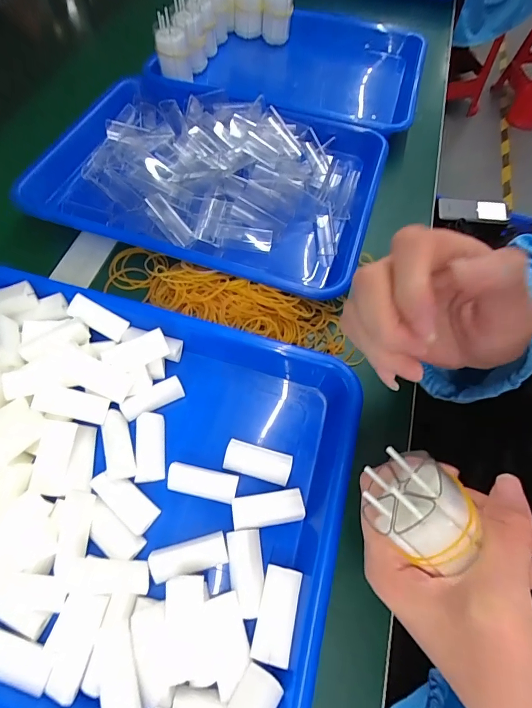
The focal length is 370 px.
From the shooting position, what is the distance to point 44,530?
0.219 m

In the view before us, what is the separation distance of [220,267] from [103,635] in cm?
25.8

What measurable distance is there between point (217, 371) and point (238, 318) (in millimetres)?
47

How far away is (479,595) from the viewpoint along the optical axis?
14.5cm

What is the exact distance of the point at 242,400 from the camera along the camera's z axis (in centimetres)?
28.9

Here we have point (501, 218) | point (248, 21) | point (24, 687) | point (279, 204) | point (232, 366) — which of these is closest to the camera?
point (24, 687)

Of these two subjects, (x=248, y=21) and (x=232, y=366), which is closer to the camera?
(x=232, y=366)

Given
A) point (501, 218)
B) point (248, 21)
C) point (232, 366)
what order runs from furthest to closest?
1. point (501, 218)
2. point (248, 21)
3. point (232, 366)

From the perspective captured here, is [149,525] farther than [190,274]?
No

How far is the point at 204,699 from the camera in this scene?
193 mm

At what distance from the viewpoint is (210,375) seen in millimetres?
294

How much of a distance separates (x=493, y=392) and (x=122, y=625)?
26.2 centimetres

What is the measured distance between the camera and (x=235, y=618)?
21.2 cm

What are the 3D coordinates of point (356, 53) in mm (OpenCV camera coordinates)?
(130, -434, 538)

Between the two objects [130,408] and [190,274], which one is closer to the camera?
[130,408]

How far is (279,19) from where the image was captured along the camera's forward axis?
51.1 centimetres

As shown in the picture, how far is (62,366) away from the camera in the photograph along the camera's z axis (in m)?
0.249

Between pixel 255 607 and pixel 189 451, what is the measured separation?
10.4 cm

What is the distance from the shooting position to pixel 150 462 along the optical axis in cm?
25.3

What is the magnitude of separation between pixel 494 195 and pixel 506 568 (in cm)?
282.1

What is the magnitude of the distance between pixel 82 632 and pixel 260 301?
9.46 inches

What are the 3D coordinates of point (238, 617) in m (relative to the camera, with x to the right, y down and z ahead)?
(-0.016, 0.150, 0.213)

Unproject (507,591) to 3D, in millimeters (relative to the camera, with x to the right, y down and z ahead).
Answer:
(90, 89, 143)
